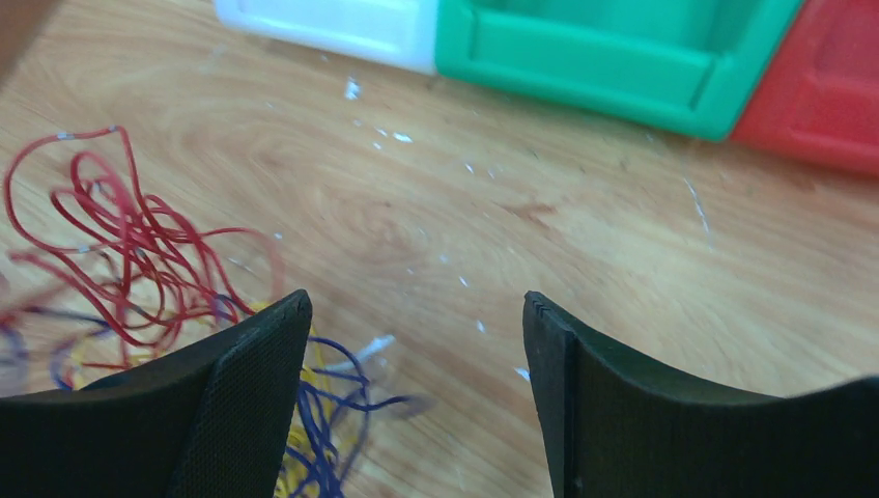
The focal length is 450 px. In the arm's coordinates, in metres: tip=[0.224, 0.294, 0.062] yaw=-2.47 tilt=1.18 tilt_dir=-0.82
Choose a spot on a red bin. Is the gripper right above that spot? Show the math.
Red bin: pixel (810, 118)
Spot straight below the gripper: (442, 324)
Offset right in the picture: about 0.137 m
Offset up in the picture: about 0.063 m
Picture right, in the arm's axes = (cos(yaw), sin(yaw)) = (cos(-2.47), sin(-2.47)) = (-0.783, -0.622)
Picture up, in the arm's axes = (-sin(yaw), cos(yaw)) = (0.622, -0.783)
Move = offset right * picture right + offset up * picture up = 0.137 * (-0.783, -0.622) + 0.063 * (0.622, -0.783) = (-0.068, -0.135) m
New position = tip + move = (0.224, 0.294) + (-0.068, -0.135) = (0.156, 0.159) m
Length of the move = sqrt((-0.068)^2 + (-0.135)^2) = 0.151 m
Lined up (within 0.02 m)? 0.151 >= 0.02, so no
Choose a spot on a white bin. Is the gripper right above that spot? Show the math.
White bin: pixel (376, 30)
Spot straight below the gripper: (442, 324)
Offset right in the picture: about -0.023 m
Offset up in the picture: about 0.125 m
Picture right, in the arm's axes = (cos(yaw), sin(yaw)) = (cos(-2.47), sin(-2.47)) = (-0.783, -0.622)
Picture up, in the arm's axes = (-sin(yaw), cos(yaw)) = (0.622, -0.783)
Move = offset right * picture right + offset up * picture up = -0.023 * (-0.783, -0.622) + 0.125 * (0.622, -0.783) = (0.096, -0.084) m
New position = tip + move = (0.224, 0.294) + (0.096, -0.084) = (0.320, 0.210) m
Length of the move = sqrt(0.096^2 + (-0.084)^2) = 0.128 m
Lined up (within 0.02 m)? 0.128 >= 0.02, so no
